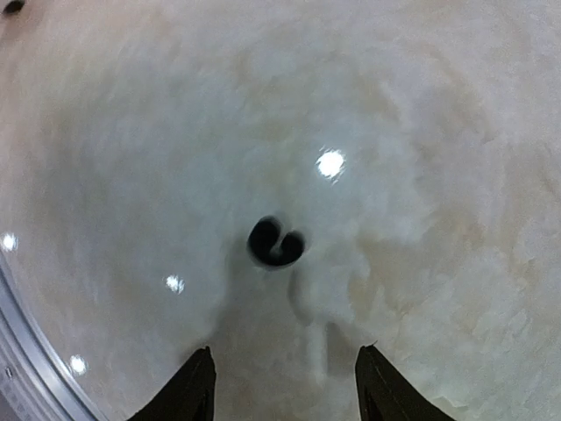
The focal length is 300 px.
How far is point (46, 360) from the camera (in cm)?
15.8
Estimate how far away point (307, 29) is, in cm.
15.2
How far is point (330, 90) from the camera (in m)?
0.151
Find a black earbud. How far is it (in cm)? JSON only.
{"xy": [266, 234], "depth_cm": 15.1}
